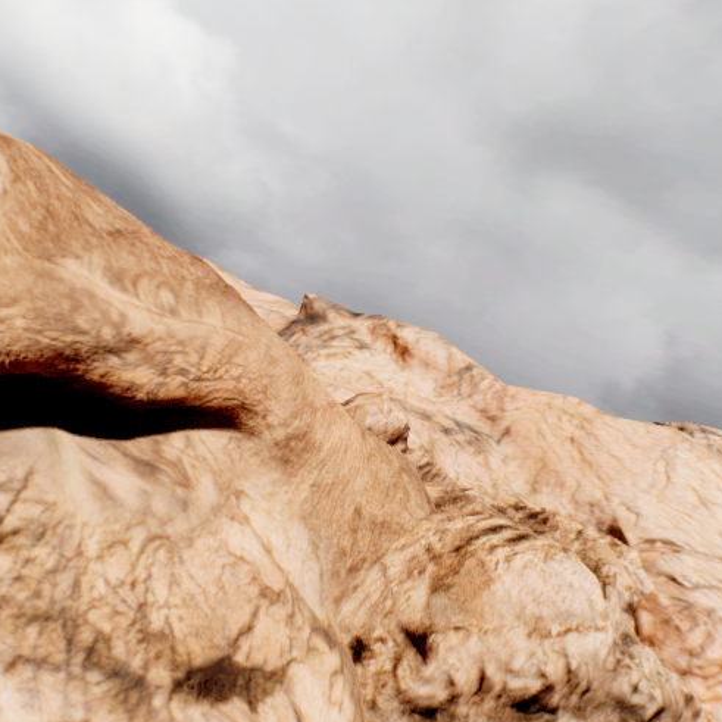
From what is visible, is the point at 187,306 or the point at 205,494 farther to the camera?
the point at 187,306

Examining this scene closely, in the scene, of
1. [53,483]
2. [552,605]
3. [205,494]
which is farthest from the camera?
[552,605]

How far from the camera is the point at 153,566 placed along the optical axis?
21.9 ft

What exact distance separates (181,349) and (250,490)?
2.86 metres

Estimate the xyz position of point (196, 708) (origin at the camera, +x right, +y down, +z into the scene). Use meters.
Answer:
(-1.80, 3.84, 5.41)

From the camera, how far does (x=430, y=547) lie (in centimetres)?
1043

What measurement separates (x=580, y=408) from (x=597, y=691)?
21.3 m

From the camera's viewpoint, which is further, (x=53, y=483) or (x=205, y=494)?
(x=205, y=494)

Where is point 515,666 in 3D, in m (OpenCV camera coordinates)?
(2.75, 5.41, 8.28)

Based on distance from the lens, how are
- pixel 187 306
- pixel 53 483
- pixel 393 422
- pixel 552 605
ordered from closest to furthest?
pixel 53 483
pixel 187 306
pixel 552 605
pixel 393 422

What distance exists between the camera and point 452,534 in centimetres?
1054

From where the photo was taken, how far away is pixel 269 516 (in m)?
8.65

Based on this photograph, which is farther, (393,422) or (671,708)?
(393,422)

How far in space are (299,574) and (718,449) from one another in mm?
79478

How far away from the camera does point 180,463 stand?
7.79 m

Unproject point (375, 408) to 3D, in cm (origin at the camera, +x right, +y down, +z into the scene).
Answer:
(49, 146, 1454)

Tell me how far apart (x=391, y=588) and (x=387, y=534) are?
43.7 inches

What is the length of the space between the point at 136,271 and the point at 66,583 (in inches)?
184

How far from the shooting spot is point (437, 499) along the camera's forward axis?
1352cm

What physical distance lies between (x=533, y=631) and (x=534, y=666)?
55 centimetres

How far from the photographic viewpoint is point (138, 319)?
7082mm

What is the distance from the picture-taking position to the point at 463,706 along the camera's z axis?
8.18 metres

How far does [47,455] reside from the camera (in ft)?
22.4
